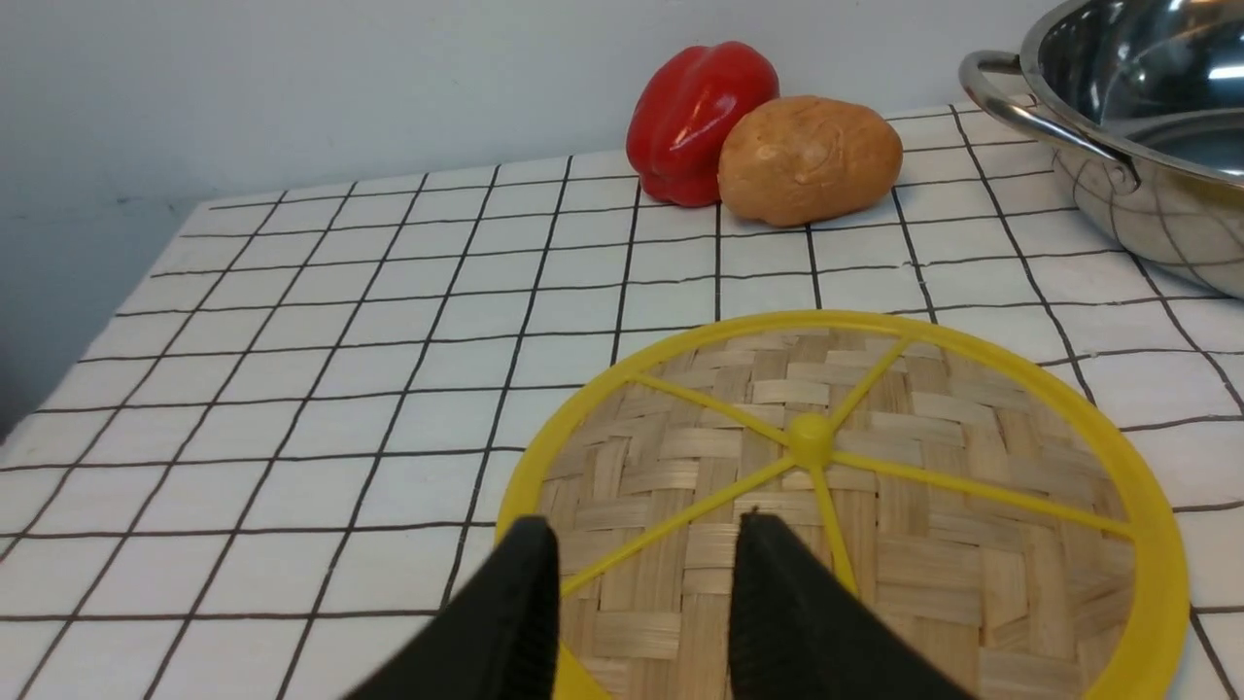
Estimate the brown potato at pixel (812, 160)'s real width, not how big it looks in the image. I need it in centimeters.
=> 6 cm.
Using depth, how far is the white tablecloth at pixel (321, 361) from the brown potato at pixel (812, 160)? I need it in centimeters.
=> 25 cm.
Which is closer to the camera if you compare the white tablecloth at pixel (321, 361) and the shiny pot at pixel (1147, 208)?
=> The shiny pot.
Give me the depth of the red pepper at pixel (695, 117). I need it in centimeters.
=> 45 cm.
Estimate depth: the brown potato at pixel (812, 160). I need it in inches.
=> 17 in.
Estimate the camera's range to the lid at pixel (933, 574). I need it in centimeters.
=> 25 cm.
